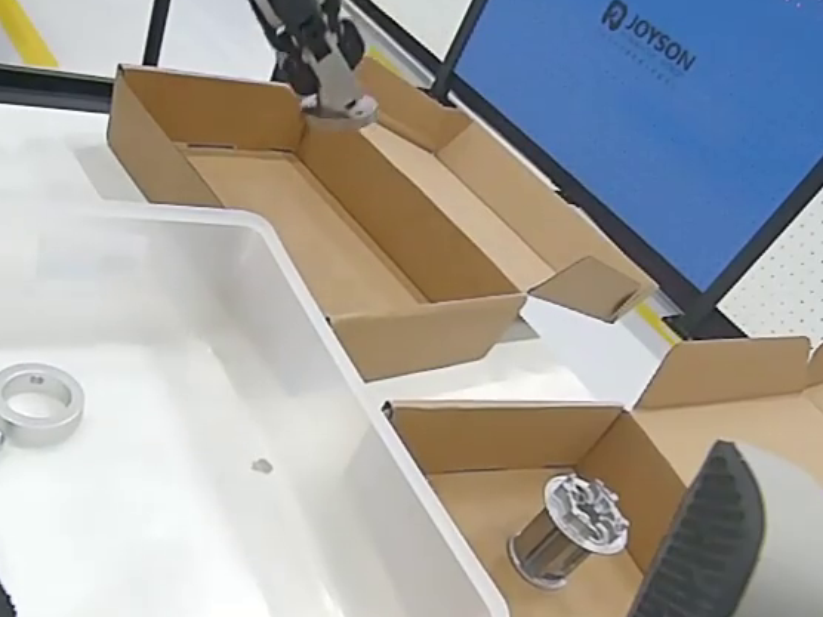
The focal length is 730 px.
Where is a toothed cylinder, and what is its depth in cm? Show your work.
Pixel: (566, 524)
Endpoints: (511, 559), (616, 497)
Apparent span = √((616 − 511)² + (559 − 497)²) = 122 px
True span ≈ 7.4 cm
Distance from the camera = focal length × true span ÷ apparent span = 730 × 7.4 ÷ 122 = 44.3 cm
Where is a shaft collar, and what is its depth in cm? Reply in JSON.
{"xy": [34, 407], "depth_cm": 38.9}
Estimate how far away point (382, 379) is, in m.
0.549
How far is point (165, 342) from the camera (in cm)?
46.0
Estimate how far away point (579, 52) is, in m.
2.327
